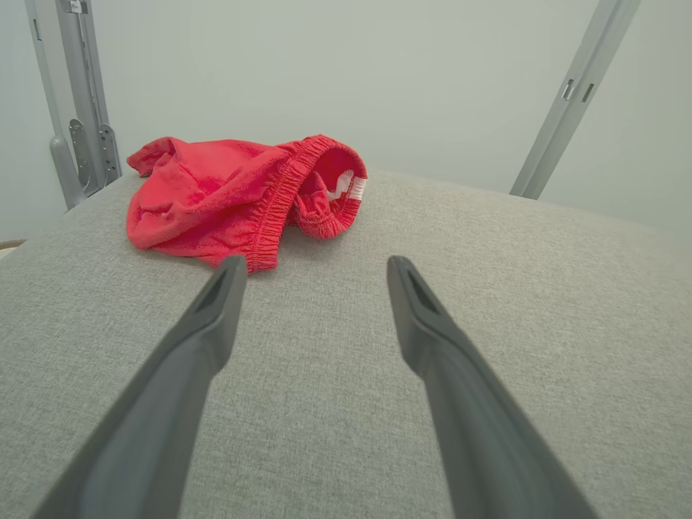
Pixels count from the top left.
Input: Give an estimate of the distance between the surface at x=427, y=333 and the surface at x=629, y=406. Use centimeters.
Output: It comes to 23.8 cm.
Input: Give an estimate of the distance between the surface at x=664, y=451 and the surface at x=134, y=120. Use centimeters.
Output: It comes to 98.9 cm.
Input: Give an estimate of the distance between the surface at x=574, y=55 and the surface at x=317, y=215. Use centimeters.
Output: It comes to 71.0 cm.
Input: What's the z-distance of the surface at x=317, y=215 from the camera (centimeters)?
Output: Looks like 26.2 cm.
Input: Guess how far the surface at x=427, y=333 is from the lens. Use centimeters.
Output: Roughly 8.0 cm.
